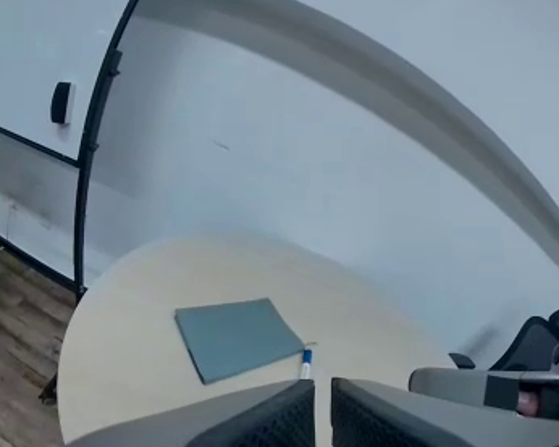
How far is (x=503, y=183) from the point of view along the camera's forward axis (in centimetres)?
83.4

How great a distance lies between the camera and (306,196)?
94.7 cm

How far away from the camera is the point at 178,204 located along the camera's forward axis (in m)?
1.003

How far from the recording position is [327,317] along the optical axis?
0.618m

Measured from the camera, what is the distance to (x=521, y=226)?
87.9 cm

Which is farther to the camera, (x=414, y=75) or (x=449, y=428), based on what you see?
(x=414, y=75)

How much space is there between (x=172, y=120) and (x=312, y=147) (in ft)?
1.784

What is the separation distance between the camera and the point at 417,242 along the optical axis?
0.957 m

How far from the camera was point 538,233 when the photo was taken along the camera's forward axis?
34.33 inches

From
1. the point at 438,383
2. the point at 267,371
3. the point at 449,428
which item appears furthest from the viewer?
the point at 267,371

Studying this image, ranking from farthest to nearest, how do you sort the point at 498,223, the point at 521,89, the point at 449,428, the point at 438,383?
the point at 498,223 > the point at 521,89 > the point at 438,383 > the point at 449,428

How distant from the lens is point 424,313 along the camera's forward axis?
42.10 inches

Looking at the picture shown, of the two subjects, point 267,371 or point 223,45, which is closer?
point 267,371

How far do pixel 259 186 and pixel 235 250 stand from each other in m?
0.302

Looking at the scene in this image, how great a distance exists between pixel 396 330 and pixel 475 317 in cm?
85.6

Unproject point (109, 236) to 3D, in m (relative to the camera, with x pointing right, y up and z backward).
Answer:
(-0.812, -0.038, -1.081)

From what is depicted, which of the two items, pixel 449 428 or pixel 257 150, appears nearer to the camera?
pixel 449 428

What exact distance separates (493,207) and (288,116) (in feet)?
3.224

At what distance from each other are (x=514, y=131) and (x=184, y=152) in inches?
48.72

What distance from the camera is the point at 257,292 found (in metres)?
0.608

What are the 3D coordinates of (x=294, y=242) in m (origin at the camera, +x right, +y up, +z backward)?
(0.062, -0.079, -1.006)

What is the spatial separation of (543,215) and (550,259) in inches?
12.97

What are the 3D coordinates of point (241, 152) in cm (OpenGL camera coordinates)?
(-14.4, 26.7, -92.5)
